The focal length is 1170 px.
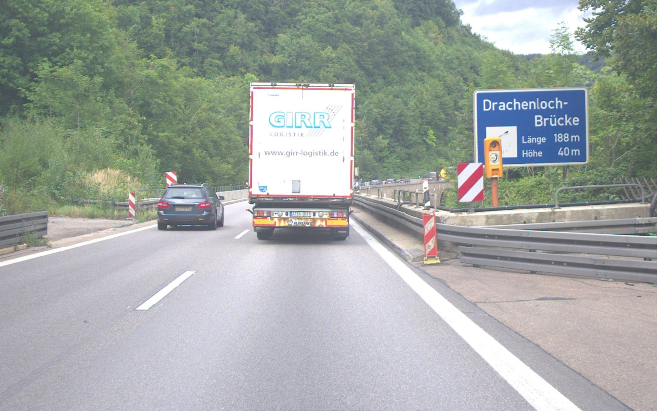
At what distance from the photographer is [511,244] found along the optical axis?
65.0 feet

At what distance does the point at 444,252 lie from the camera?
22544mm

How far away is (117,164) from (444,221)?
4152cm

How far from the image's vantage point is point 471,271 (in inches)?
795

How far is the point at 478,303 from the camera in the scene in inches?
586

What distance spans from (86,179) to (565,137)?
102ft

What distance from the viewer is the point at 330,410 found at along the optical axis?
785cm

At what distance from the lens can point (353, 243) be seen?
2850 cm

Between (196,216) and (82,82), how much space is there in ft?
140

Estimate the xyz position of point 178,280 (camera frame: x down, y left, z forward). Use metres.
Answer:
(1.20, 2.25, 17.82)

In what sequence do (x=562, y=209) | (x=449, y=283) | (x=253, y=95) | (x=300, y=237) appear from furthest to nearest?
(x=300, y=237) → (x=253, y=95) → (x=562, y=209) → (x=449, y=283)

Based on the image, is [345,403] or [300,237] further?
[300,237]

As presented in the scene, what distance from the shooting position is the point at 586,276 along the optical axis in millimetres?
18103

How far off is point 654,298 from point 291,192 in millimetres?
13864

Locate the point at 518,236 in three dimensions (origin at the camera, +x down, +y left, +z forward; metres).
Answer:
(0.59, -3.23, 19.67)

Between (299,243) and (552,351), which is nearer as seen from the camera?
(552,351)

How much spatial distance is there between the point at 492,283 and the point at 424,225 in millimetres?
9480

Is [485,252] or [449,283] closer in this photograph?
[449,283]

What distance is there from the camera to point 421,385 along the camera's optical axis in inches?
344

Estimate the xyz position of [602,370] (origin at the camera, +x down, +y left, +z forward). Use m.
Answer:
(1.38, -2.26, 9.61)

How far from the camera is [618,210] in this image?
22.9 metres

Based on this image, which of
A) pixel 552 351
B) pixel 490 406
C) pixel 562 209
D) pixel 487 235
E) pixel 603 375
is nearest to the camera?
pixel 490 406

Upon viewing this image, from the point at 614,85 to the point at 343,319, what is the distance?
2669 cm
